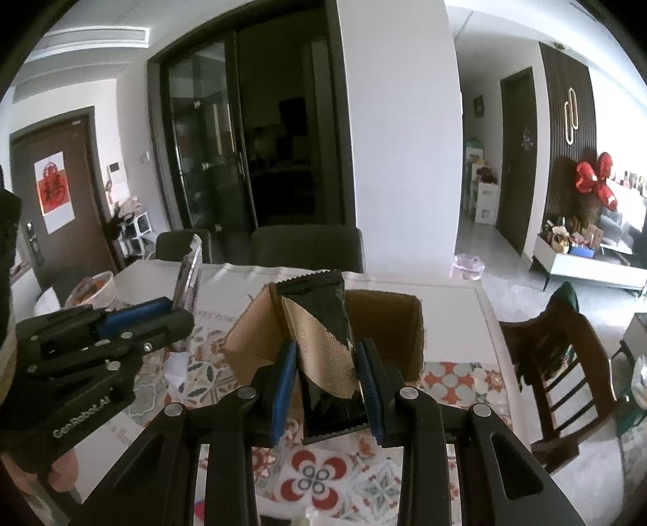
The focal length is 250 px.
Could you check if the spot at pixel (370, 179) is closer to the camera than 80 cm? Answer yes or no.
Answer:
No.
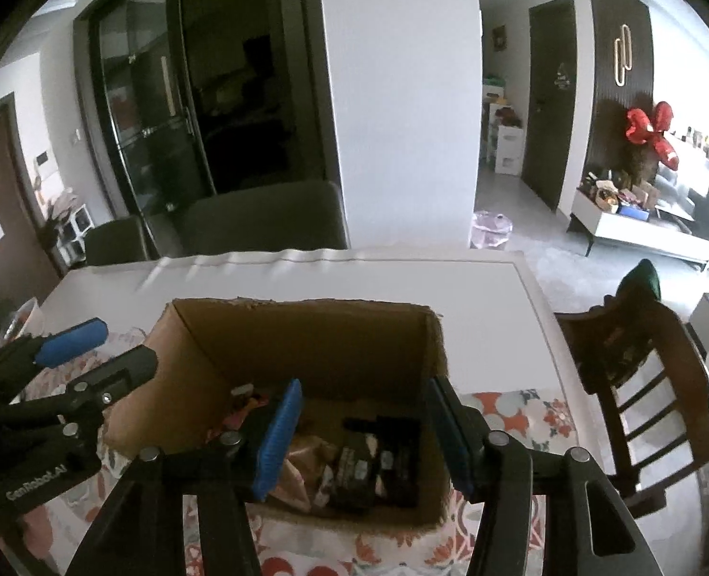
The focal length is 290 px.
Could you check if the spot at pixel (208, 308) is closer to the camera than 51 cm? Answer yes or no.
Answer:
Yes.
